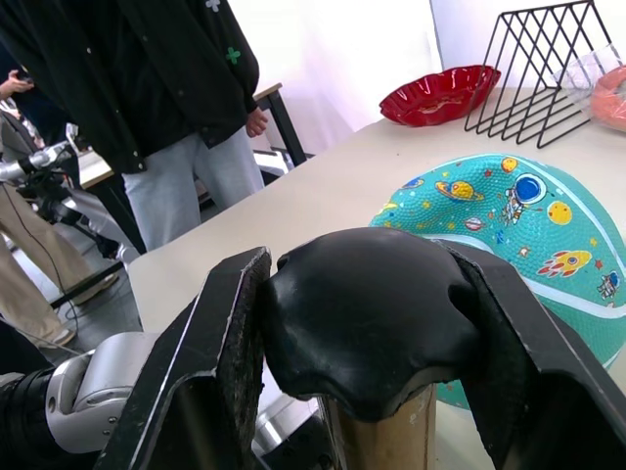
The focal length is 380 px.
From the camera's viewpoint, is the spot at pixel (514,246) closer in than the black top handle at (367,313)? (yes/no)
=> No
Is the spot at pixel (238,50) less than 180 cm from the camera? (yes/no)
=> Yes
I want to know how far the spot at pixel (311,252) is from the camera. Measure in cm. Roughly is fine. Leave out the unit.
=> 8
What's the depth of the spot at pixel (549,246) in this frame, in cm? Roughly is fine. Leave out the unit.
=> 18
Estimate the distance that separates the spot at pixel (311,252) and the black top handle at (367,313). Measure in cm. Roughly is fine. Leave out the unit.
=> 2
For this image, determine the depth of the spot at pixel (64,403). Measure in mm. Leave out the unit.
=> 226
